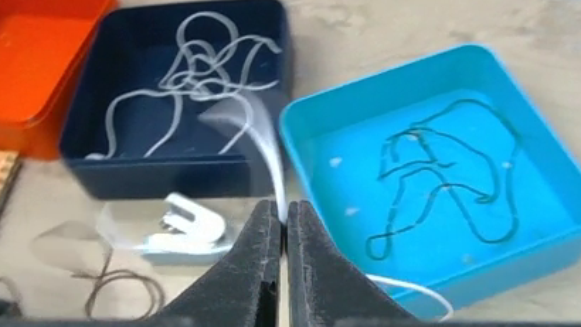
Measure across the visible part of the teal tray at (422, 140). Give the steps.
Physical size ≈ 19.6 cm
Opposite edges: (402, 65), (490, 295)
Size in pixels = √((490 - 402)² + (295 - 65)²) = 246 px
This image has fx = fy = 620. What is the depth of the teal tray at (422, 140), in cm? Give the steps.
Distance = focal length × physical size / size in pixels = 620 × 19.6 / 246 = 49.4 cm
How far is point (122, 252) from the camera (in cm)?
50.5
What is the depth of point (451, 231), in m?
0.471
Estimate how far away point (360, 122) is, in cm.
54.3
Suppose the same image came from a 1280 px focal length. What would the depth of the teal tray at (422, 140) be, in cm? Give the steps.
Distance = focal length × physical size / size in pixels = 1280 × 19.6 / 246 = 102.0 cm
